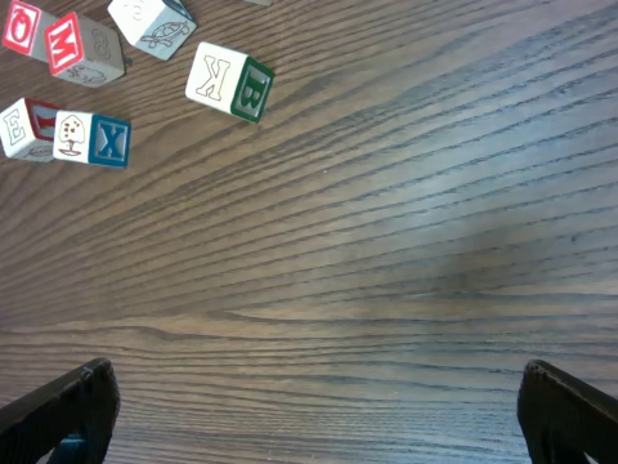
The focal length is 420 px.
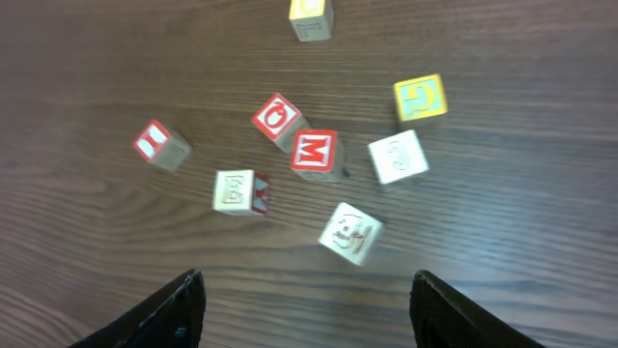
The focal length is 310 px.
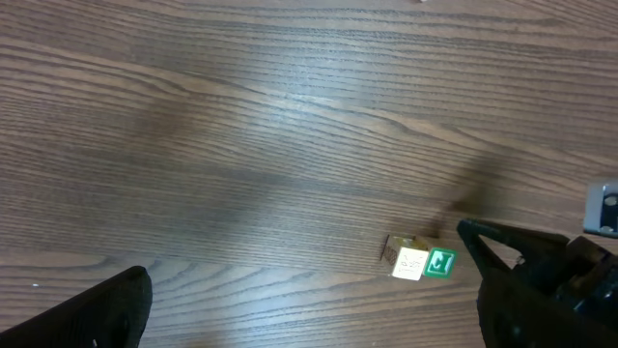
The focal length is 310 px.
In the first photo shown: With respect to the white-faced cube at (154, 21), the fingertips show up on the right side of the frame.
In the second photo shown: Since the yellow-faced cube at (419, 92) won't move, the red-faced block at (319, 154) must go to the right in the image to meet it.
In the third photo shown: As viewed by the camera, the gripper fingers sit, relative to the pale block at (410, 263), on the left.
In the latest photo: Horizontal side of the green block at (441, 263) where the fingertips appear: left
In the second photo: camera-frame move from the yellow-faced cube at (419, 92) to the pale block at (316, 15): 6.8 cm to the left, 7.4 cm up and 4.5 cm forward
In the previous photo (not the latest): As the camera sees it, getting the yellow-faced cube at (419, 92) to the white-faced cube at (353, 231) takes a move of 4.7 cm to the left, 9.0 cm down and 1.5 cm back.
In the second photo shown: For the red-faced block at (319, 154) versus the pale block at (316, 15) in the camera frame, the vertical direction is down.
